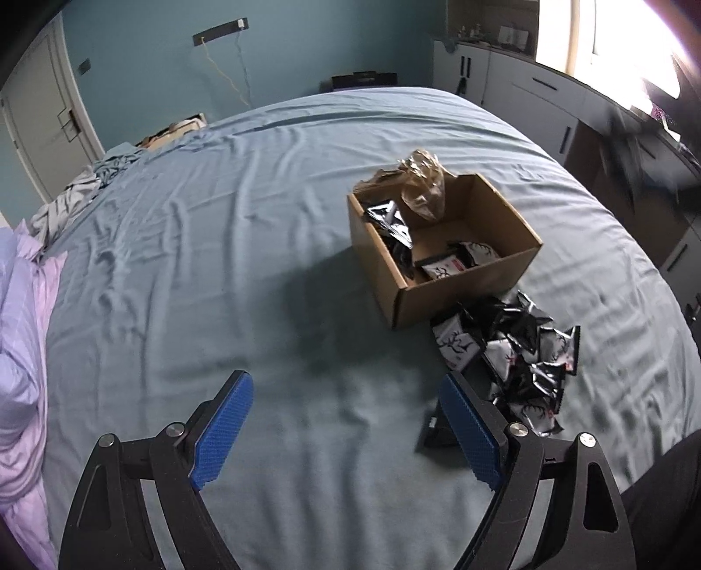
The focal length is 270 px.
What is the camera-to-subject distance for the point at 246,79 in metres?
1.201

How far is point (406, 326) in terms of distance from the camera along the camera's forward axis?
275 mm

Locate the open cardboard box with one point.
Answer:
[443,290]

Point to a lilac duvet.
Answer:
(22, 373)

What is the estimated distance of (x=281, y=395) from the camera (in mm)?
240

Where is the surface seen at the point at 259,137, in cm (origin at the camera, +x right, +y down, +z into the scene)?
(-22.4, -40.9, 57.4)

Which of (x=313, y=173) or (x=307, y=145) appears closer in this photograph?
(x=313, y=173)

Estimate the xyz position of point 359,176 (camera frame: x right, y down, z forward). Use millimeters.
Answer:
(20, -209, 426)

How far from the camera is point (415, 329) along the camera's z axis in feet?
0.898

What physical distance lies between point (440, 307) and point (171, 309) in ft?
1.068

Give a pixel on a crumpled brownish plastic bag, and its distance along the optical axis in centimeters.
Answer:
(423, 191), 28.5 centimeters

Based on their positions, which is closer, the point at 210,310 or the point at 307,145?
the point at 210,310

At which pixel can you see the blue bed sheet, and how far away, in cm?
[219,263], 33.6 cm

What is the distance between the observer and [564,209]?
364 millimetres

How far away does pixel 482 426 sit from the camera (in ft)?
0.237

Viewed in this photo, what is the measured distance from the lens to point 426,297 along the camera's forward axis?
0.762 ft

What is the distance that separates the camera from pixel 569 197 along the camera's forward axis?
38.4 cm

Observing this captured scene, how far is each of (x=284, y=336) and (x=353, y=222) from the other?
0.142 meters

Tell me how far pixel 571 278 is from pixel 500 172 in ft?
0.853

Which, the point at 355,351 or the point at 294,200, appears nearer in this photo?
the point at 355,351

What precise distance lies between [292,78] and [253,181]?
148.3cm
